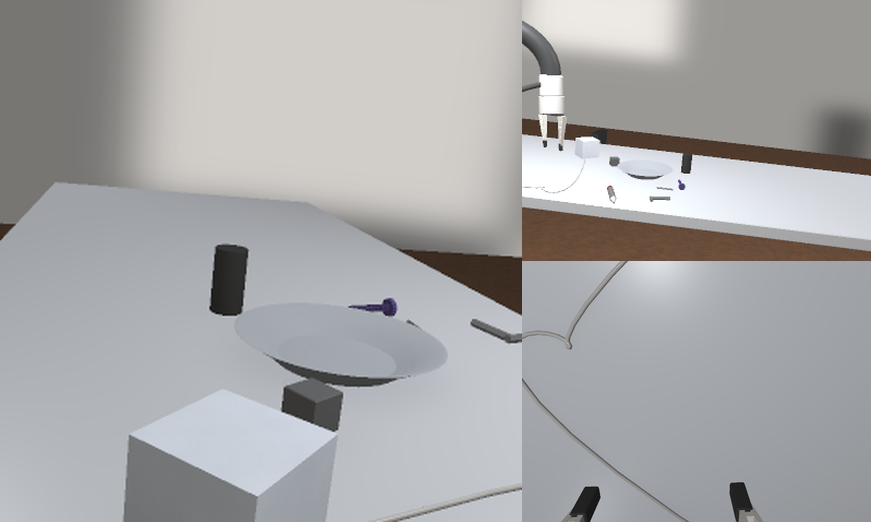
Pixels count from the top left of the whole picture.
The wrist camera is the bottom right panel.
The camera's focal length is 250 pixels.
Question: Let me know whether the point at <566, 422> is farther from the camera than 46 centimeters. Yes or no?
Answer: no

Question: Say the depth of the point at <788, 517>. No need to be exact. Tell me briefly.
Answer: Roughly 24 centimeters from the viewpoint.

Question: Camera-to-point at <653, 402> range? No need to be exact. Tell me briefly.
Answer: Roughly 21 centimeters from the viewpoint.

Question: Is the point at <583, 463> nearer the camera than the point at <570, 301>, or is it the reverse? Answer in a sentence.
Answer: I'd say the point at <570, 301>.

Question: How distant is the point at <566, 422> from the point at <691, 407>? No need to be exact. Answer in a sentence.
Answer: They're about 11 centimeters apart.

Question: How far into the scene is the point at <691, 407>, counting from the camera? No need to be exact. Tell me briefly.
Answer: 21 centimeters from the camera.

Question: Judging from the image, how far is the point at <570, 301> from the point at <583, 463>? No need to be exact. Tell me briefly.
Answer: Around 15 centimeters, point to point.

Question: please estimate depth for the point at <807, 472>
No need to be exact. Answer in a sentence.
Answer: The depth is 22 centimeters.

